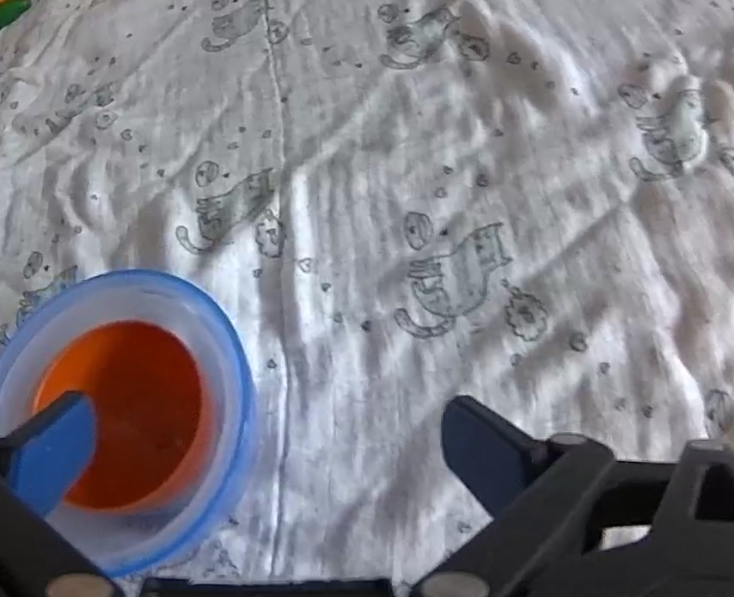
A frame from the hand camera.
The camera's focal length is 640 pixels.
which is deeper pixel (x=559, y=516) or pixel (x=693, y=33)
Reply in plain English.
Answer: Farther: pixel (x=693, y=33)
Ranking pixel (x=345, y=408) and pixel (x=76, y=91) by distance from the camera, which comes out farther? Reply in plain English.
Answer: It would be pixel (x=76, y=91).
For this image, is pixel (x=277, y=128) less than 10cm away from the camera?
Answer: no
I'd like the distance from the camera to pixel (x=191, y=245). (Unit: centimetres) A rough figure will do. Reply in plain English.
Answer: That's 25cm.
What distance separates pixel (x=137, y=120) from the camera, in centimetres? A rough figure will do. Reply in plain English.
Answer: I'd say 30cm.
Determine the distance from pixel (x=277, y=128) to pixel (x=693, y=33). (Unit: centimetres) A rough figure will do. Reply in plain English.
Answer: That's roughly 20cm.
